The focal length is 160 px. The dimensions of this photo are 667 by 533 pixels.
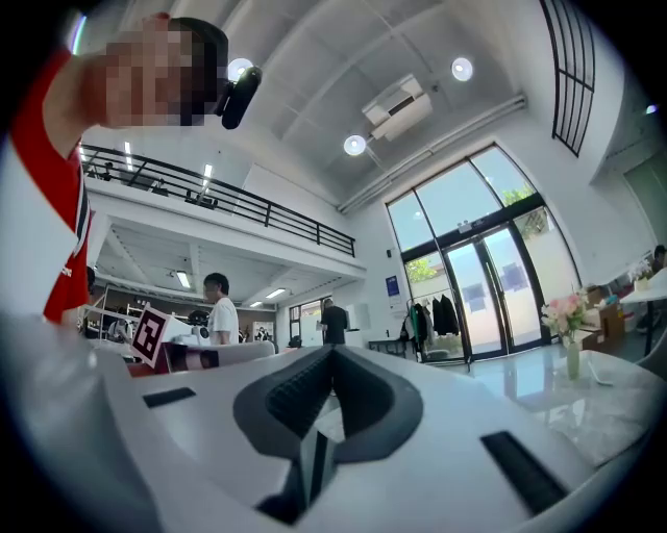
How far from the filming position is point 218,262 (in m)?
2.991

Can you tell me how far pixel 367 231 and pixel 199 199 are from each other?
389.7 centimetres

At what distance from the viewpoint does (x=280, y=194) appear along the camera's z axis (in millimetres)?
3572

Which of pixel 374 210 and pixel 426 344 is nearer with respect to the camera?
pixel 426 344

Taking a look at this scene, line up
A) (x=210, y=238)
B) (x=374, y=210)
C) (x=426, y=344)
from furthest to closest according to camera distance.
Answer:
(x=374, y=210)
(x=426, y=344)
(x=210, y=238)

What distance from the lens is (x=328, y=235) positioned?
397.2cm

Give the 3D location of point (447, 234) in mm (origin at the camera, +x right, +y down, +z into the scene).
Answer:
(2438, -700, 2965)

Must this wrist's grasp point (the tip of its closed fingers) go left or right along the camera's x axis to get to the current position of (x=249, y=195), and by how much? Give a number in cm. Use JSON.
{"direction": "left", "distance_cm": 173.2}

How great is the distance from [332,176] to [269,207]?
2.728 metres

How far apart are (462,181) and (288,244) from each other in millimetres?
4208

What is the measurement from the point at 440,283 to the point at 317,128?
4767mm

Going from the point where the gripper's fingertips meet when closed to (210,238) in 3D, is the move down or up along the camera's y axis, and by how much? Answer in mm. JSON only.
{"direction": "up", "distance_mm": 471}

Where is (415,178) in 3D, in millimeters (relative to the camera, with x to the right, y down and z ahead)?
(2059, -2279, 3491)

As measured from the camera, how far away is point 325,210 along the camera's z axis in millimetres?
4457

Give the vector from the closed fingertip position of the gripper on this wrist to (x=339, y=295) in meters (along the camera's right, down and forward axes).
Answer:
(0.124, 0.778, 4.464)

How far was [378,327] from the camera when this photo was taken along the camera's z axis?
3.470m

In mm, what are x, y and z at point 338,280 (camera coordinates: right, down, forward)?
(87, 405, 4628)

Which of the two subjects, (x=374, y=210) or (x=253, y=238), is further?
(x=374, y=210)

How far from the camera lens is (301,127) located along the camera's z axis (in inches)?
127.29

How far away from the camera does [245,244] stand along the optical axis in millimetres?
2327

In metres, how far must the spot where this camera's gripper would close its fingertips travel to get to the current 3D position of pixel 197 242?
2.800

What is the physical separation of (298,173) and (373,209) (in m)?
2.407

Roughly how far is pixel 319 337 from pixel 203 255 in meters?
4.037

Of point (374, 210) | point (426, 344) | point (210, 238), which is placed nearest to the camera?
point (210, 238)

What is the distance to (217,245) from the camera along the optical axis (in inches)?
82.33

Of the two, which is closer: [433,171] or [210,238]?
[210,238]

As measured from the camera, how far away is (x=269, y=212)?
2.844 metres
